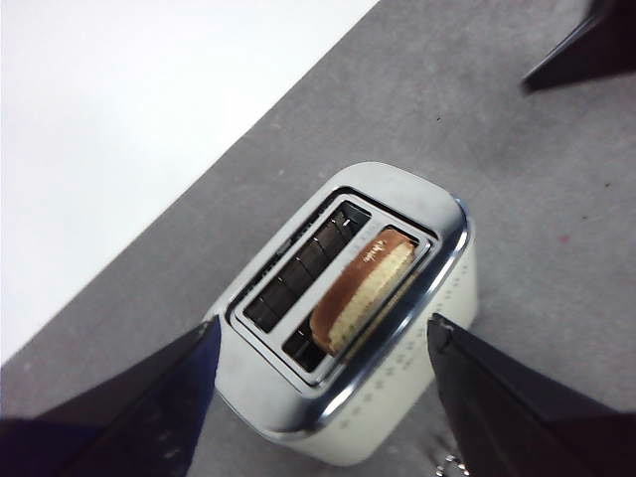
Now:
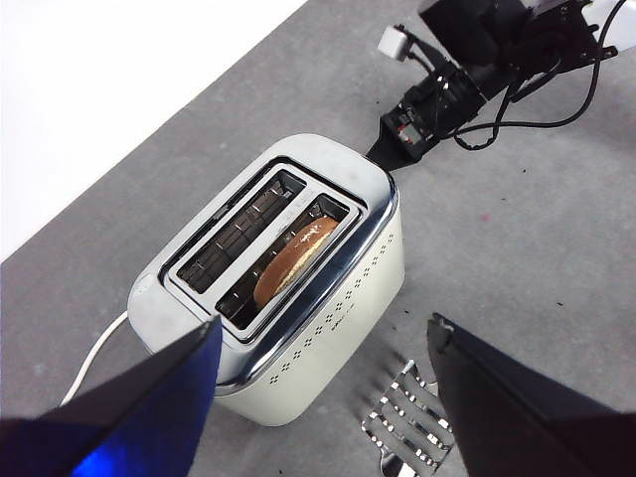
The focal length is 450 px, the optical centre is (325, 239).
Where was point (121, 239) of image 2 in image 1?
[187, 269]
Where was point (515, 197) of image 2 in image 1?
[598, 215]
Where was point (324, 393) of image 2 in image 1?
[396, 431]
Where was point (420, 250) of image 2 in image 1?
[493, 276]
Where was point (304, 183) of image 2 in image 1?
[369, 214]
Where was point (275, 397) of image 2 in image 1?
[346, 441]
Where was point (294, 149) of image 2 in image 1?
[357, 179]
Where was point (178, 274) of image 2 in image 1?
[244, 313]
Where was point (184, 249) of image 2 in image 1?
[249, 286]
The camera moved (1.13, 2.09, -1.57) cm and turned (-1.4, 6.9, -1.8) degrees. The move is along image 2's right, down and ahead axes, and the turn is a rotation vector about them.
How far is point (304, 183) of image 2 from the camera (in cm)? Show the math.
Same point in image 1: (369, 214)
Lens distortion: small
With the camera's turn undone = (369, 214) rotated by (1.4, -6.9, 1.8) degrees = (316, 204)
Shift in y = 204 − 183 = 21 px
Pixels from centre = 204 − 239 = -35 px
Depth = (focal length × move down − pixels from centre × move ahead) ÷ shift = (450 × 2.09 − (-35) × (-1.57)) ÷ 21 = (940.5 − 54.95) ÷ 21 = 885.55 ÷ 21 = 42.2 cm
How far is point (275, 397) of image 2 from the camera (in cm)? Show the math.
Same point in image 1: (346, 441)
Lens distortion: small
With the camera's turn undone = (346, 441) rotated by (1.4, -6.9, 1.8) degrees = (286, 428)
Shift in y = 428 − 397 = 31 px
Pixels from centre = 428 − 239 = 189 px
Depth = (focal length × move down − pixels from centre × move ahead) ÷ shift = (450 × 2.09 − 189 × (-1.57)) ÷ 31 = (940.5 − (-296.73)) ÷ 31 = 1237.23 ÷ 31 = 39.9 cm
